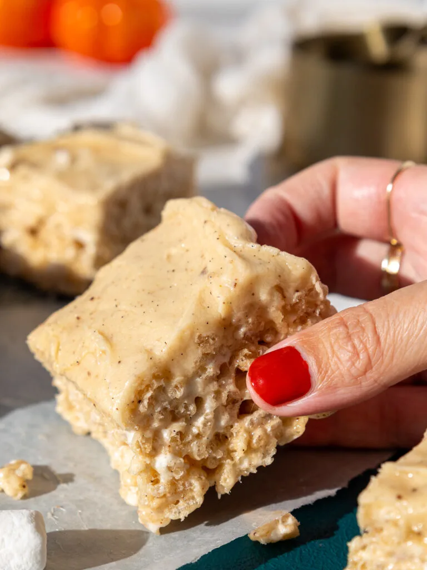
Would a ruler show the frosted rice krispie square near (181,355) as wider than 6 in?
no

